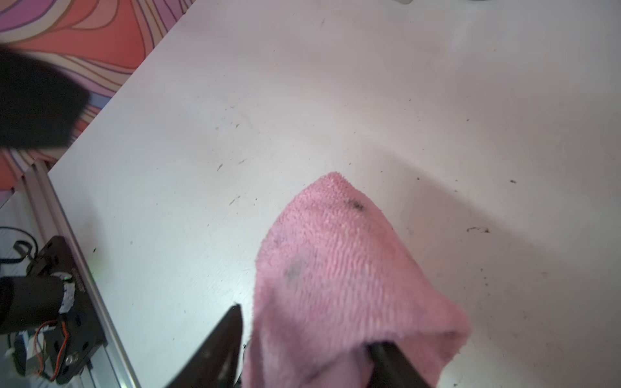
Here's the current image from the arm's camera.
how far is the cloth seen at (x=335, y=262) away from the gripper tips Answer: 33 millimeters
